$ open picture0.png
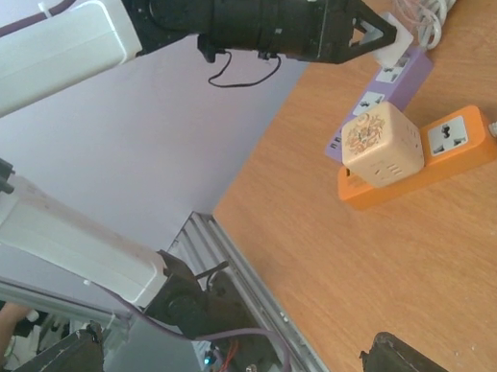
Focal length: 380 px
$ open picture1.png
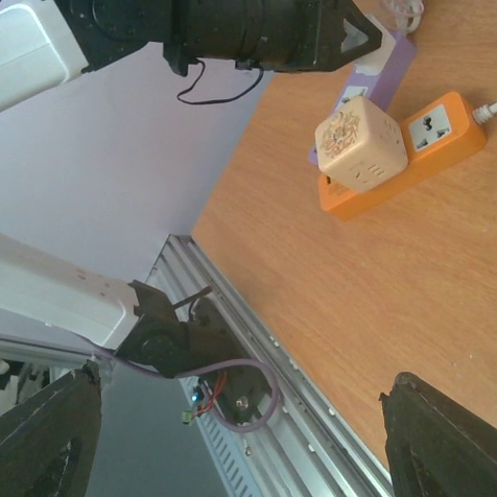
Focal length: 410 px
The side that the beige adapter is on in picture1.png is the right.
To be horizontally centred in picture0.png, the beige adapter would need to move left.
